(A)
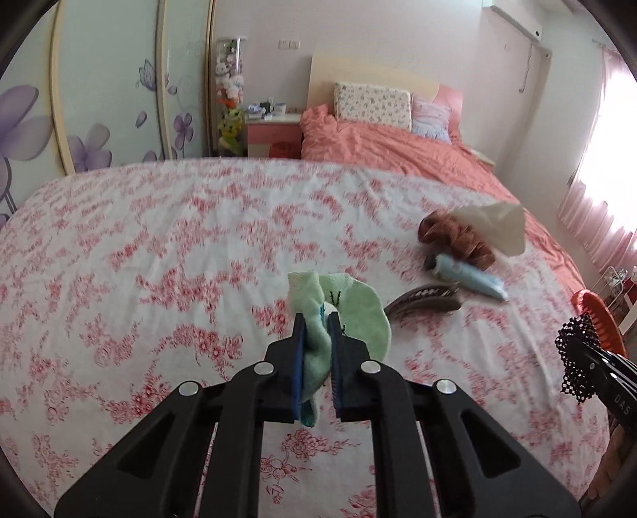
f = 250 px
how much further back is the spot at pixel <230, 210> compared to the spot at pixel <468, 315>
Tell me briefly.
2.8 in more distance.
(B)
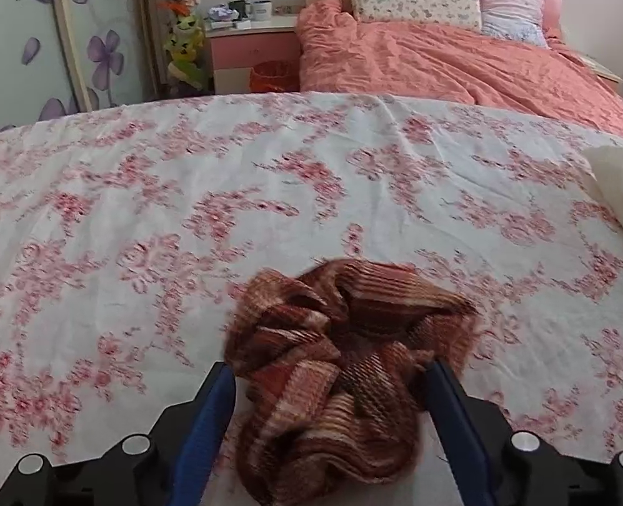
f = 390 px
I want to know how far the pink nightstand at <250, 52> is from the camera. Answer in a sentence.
Its depth is about 64.1 in.
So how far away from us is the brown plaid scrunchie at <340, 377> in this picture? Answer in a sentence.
I'd estimate 4.4 in.
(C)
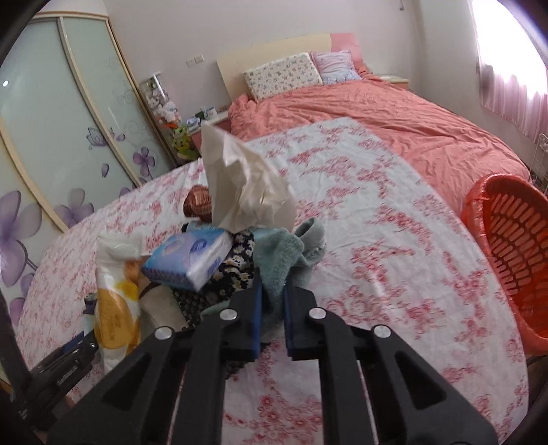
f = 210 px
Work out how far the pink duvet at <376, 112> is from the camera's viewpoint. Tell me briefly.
Depth: 39.0 in.
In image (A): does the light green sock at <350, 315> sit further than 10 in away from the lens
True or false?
False.
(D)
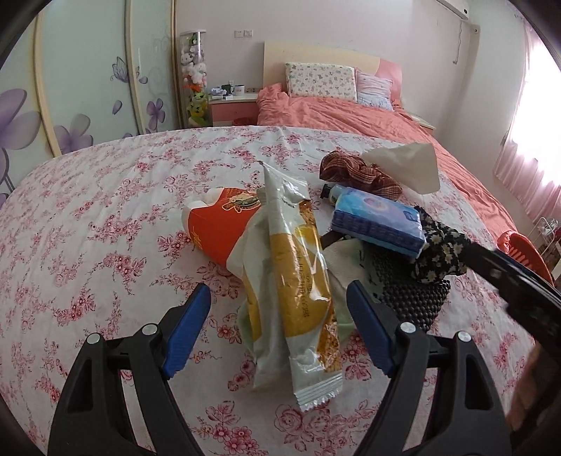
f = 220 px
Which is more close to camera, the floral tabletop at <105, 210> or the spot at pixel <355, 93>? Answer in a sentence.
The floral tabletop at <105, 210> is the nearer one.
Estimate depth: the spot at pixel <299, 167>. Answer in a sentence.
I'd estimate 11.3 in.
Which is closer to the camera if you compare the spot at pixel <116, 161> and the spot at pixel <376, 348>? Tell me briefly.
The spot at pixel <376, 348>.
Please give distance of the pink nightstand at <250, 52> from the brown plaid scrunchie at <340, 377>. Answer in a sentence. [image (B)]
The distance is about 72.1 in.
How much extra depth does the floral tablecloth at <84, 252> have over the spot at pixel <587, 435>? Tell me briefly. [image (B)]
Just about 2.8 in.
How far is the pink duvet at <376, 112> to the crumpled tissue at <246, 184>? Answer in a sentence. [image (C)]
My estimate is 47.9 in.
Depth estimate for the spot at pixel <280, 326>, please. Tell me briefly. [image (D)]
About 3.9 in from the camera.
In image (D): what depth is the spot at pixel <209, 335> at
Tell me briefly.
About 5.1 in from the camera.
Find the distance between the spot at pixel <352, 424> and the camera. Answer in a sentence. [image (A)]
It's roughly 5.1 in from the lens.
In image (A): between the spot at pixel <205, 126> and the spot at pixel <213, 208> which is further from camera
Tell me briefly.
The spot at pixel <205, 126>, by depth.
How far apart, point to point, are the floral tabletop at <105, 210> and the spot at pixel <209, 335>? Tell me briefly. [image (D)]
Looks like 8.3 in.
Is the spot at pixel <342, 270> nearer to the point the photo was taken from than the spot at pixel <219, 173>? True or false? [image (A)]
True.
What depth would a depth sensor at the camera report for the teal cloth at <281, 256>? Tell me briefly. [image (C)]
Approximately 4.5 in.
